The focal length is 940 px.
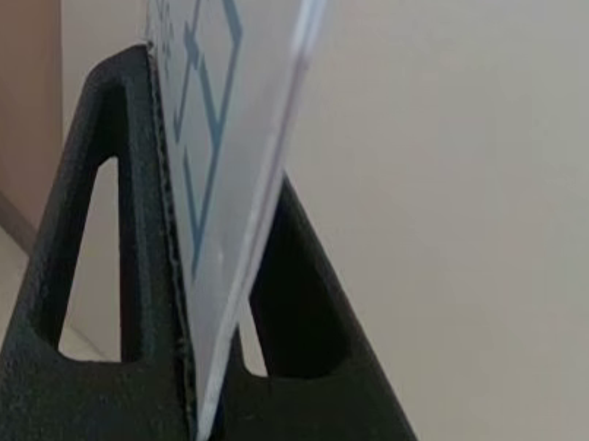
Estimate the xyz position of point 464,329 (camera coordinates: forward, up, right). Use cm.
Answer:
(58.6, -6.1, 9.3)

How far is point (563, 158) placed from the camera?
471 mm

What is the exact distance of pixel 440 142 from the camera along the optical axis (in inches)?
20.24

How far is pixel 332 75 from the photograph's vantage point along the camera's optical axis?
54.0 centimetres

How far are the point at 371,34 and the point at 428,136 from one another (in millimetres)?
62

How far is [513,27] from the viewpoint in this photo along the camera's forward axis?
1.462 ft

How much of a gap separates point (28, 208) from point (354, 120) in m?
0.619

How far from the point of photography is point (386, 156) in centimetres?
54.6

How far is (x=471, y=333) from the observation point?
0.586 metres

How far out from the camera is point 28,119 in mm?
941

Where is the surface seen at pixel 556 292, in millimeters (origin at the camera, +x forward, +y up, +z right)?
(524, -35, 127)

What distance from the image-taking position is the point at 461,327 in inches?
23.16

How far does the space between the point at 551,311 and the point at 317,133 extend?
0.157m

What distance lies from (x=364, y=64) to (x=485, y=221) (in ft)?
0.335

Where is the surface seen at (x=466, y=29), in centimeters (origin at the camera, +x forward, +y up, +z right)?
(46.2, 9.0, 7.8)

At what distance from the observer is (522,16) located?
441mm
